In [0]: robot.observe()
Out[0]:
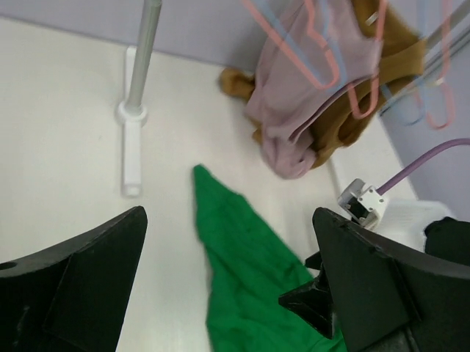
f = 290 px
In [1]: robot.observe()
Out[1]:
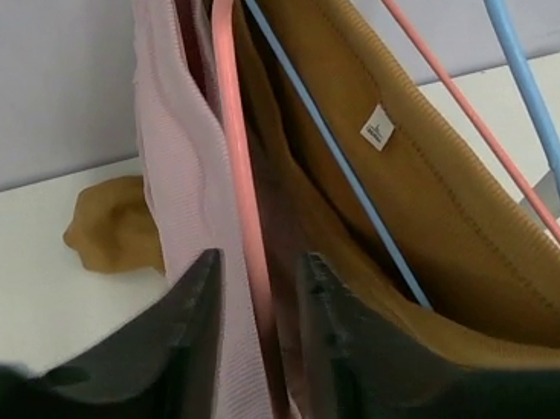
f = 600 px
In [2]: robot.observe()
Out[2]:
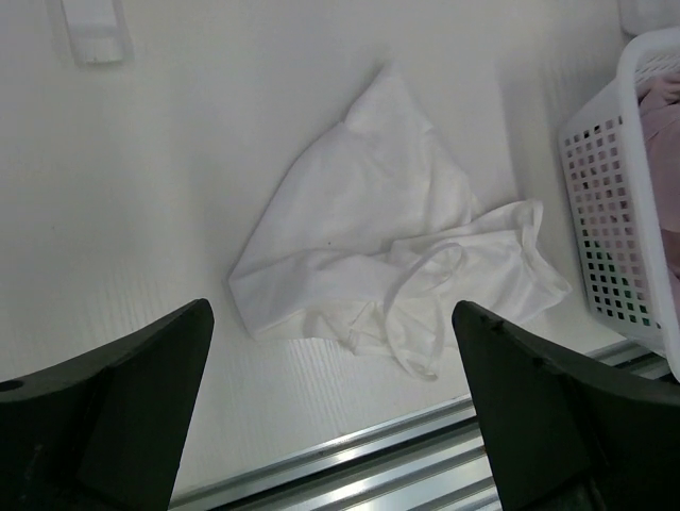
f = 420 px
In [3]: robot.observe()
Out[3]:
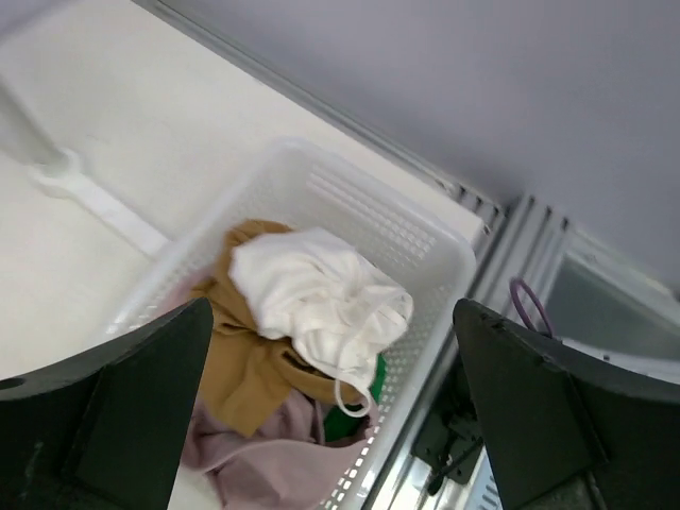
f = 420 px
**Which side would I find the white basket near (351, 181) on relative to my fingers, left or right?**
My answer: right.

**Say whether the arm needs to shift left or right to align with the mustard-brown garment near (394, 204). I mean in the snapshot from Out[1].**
Right, no doubt.

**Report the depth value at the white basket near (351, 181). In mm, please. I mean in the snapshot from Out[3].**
It's about 460 mm away.

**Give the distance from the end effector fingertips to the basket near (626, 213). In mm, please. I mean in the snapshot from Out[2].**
The fingertips are 281 mm from the basket near (626, 213).

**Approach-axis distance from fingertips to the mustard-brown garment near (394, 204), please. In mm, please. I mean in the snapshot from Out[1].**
That'd be 60 mm.

